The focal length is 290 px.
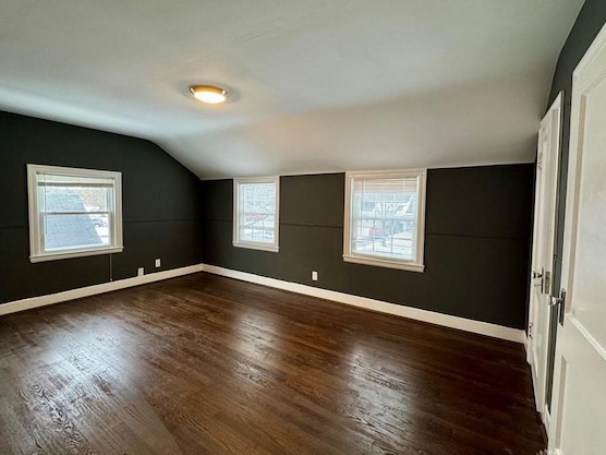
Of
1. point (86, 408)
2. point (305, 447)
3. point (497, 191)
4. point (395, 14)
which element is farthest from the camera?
point (497, 191)

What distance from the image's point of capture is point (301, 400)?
2.18 m

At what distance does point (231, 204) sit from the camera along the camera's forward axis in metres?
5.57

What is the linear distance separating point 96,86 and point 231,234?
3295 millimetres

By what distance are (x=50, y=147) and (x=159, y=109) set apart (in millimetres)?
1893

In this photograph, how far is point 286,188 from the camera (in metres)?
4.85

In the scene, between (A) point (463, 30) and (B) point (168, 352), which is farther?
(B) point (168, 352)

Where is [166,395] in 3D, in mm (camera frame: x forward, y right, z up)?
(2251, -1006, -1236)

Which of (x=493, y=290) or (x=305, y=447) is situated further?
(x=493, y=290)

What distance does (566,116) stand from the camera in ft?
5.20

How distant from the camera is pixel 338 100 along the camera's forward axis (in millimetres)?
2729

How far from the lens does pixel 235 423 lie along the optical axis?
1.96 meters

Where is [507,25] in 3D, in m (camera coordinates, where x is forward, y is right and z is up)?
(1.55, 1.12, 1.11)

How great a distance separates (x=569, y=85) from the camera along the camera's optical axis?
4.94 ft

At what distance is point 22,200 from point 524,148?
5.81 meters

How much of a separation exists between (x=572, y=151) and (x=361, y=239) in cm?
298

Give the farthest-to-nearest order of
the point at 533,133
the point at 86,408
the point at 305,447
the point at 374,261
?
the point at 374,261, the point at 533,133, the point at 86,408, the point at 305,447

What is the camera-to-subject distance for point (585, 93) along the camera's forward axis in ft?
3.69

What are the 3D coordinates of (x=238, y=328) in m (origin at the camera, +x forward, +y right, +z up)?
(3.42, -0.73, -1.15)

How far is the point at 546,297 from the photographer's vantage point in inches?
78.5

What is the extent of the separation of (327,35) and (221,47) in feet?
2.31

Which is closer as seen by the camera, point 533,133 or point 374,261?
point 533,133

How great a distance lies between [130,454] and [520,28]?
127 inches
